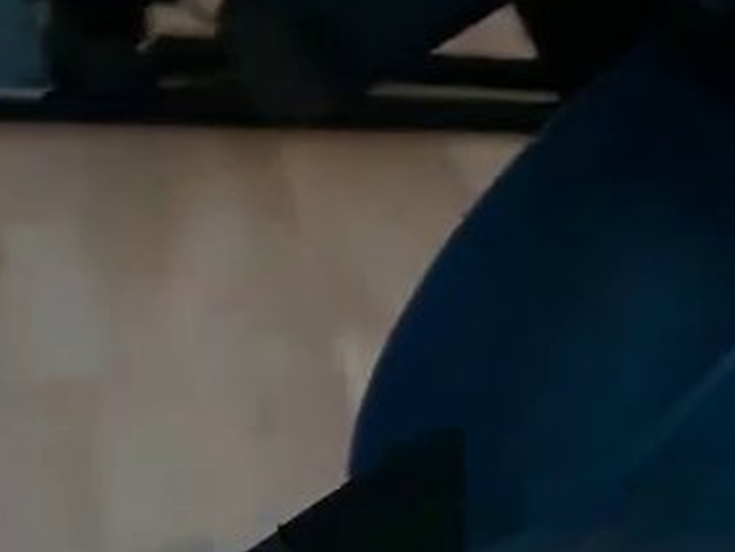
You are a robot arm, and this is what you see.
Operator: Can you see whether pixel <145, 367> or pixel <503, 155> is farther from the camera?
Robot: Pixel <503, 155>
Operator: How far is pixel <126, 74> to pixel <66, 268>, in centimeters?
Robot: 14.1 centimeters
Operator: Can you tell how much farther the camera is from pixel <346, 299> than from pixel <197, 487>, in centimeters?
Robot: 9.8 centimeters
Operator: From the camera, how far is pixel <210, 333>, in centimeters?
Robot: 51.1 centimeters
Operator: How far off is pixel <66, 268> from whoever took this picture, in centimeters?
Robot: 52.3 centimeters
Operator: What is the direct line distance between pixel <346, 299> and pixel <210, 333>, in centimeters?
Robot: 8.5 centimeters
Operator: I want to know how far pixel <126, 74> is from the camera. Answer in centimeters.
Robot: 58.9 centimeters
